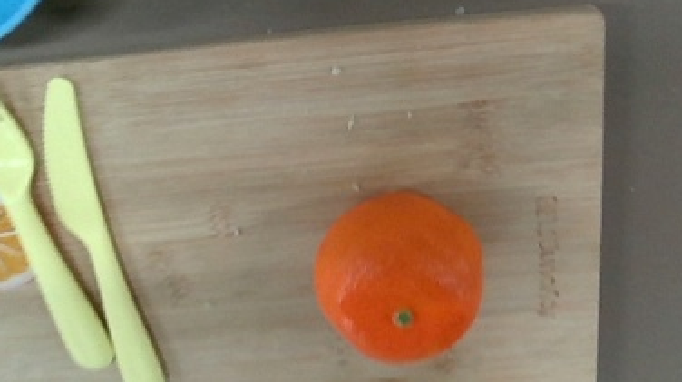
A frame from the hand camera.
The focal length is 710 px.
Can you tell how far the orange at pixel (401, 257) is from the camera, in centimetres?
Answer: 28.6 cm
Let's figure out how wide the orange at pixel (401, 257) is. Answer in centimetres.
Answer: 7.1 cm
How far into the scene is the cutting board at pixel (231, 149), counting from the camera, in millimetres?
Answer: 318 mm
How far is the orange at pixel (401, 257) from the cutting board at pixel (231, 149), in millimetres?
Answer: 96 mm
